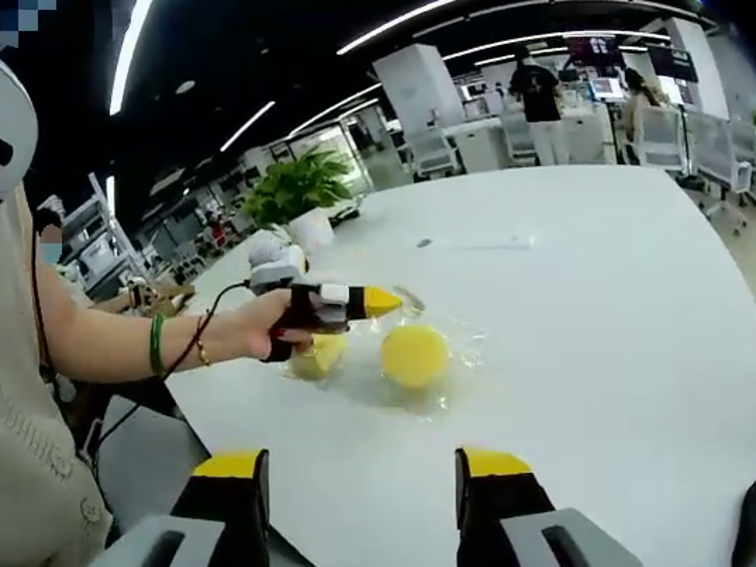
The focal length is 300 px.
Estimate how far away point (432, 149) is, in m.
2.93
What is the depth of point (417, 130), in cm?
475.0
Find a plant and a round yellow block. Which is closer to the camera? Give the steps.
Plant: pixel (304, 185), depth ≈ 84.1 cm
Round yellow block: pixel (413, 351), depth ≈ 31.0 cm
Compare the depths: 31.0 < 84.1
Answer: round yellow block
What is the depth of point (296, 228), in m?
0.91
